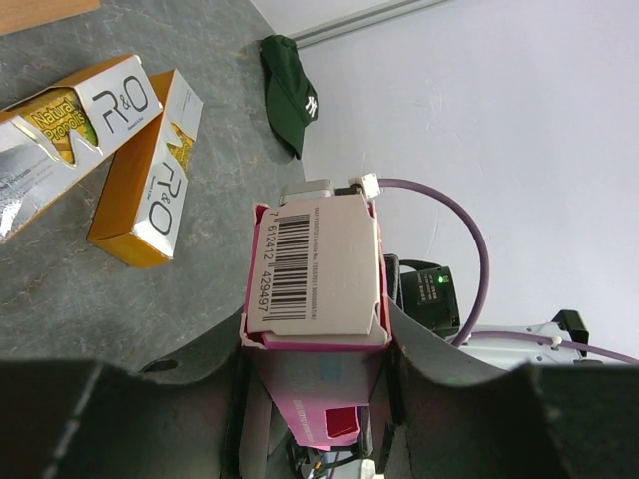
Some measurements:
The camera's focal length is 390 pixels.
The photo places the spot at (342, 226) at a depth of 10 cm.
The estimated depth of the spot at (565, 155) from the camera is 79 cm.
Looking through the camera, the spot at (542, 54) is about 79 cm away.
